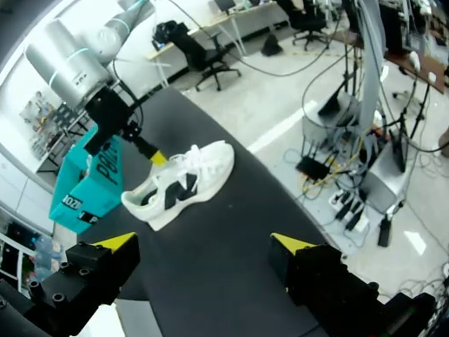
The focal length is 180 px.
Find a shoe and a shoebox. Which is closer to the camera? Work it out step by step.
Shoe: at (195, 175), depth ≈ 39.7 cm
Shoebox: at (89, 185), depth ≈ 47.3 cm
Comparison: 39.7 < 47.3
Closer to the camera: shoe
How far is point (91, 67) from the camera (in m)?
0.229
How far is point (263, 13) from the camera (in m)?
2.751
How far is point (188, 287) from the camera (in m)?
0.319
